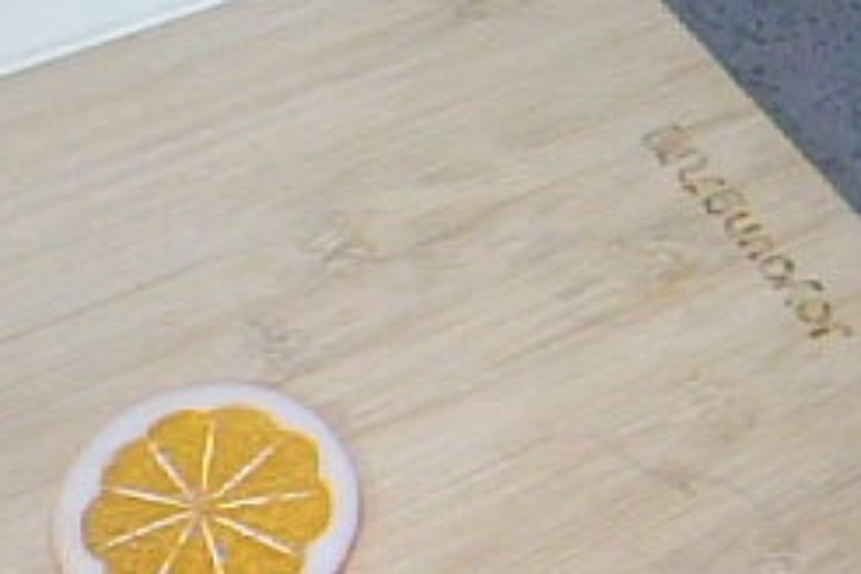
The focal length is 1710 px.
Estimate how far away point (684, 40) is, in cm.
40.8
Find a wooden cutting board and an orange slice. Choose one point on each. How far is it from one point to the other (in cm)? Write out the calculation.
Wooden cutting board: pixel (726, 547), depth ≈ 32.7 cm
Orange slice: pixel (204, 512), depth ≈ 32.4 cm
Difference across the image ≈ 9.9 cm
Depth difference = 32.7 - 32.4 = 0.3 cm
Straight-line distance = √(difference across the image² + depth difference²) = √(9.9² + 0.3²) = 9.9 cm
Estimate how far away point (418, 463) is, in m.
0.336
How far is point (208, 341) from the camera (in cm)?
35.2
